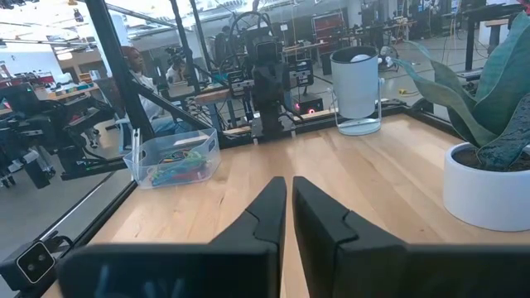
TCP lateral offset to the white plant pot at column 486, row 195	Right 23.9 centimetres.
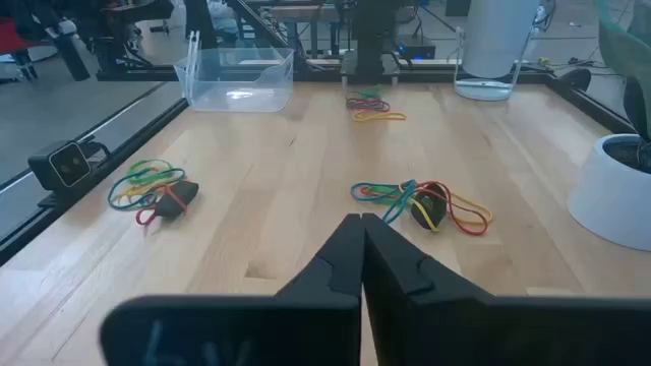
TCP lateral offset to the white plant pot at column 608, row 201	Right 25.3 centimetres.
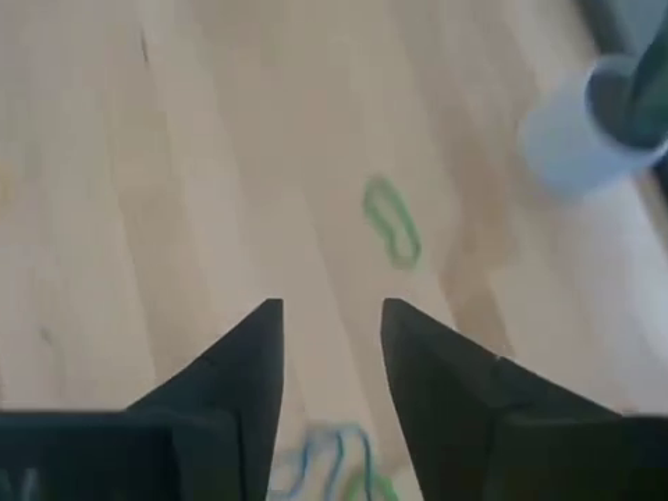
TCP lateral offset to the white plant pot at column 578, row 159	Right 24.7 centimetres.
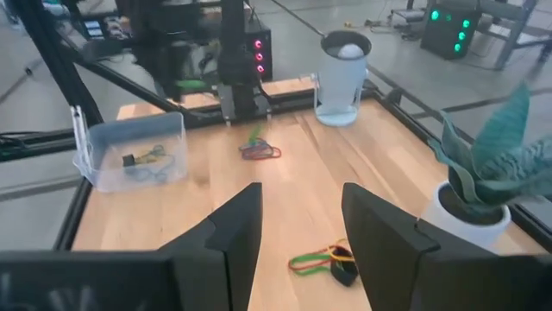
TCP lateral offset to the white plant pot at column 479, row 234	Right 26.8 centimetres.
